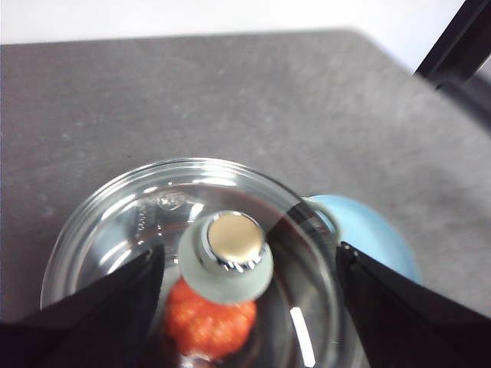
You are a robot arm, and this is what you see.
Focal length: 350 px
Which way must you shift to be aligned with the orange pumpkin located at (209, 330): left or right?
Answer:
left
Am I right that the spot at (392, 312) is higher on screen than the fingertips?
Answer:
no
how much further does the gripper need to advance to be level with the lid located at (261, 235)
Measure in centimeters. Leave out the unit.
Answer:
10.6
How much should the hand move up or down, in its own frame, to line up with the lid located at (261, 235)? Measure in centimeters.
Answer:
5.0 down
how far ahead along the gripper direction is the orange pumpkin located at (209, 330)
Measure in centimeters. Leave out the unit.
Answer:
9.8
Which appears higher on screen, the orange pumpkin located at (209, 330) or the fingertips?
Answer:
the fingertips
